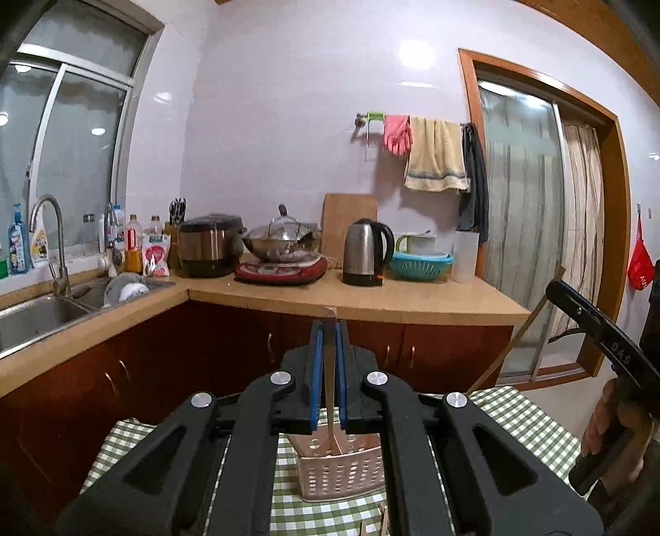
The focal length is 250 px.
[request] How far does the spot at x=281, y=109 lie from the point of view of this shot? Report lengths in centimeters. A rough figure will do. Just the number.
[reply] 119
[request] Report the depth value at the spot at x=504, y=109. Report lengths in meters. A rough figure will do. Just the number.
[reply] 1.15
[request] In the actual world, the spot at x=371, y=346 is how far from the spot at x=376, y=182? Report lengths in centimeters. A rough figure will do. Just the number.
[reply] 80
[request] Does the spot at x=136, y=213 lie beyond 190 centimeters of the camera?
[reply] no
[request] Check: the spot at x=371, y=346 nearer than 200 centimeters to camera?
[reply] yes
